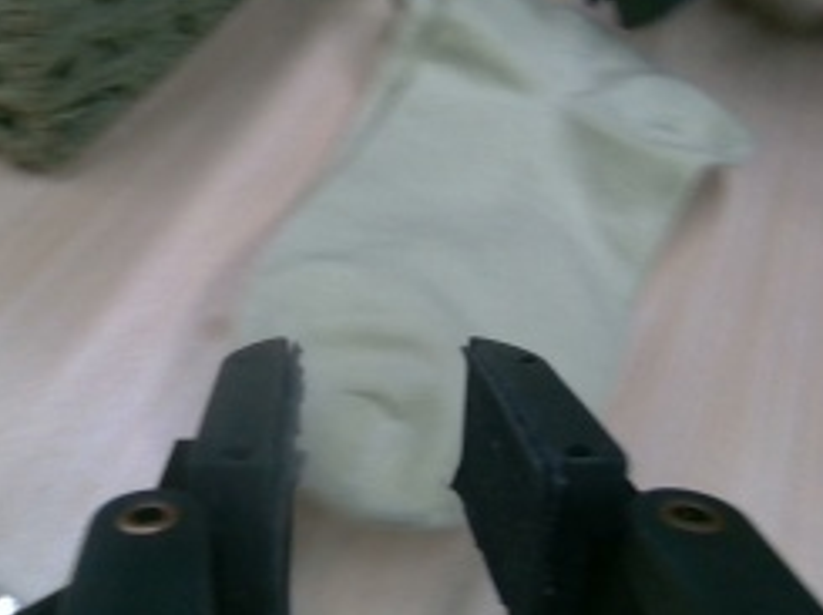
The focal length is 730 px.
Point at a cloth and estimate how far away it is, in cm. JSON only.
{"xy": [478, 226], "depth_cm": 17.5}
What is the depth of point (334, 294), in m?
0.15
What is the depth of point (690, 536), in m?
0.07
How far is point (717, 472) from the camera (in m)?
0.16
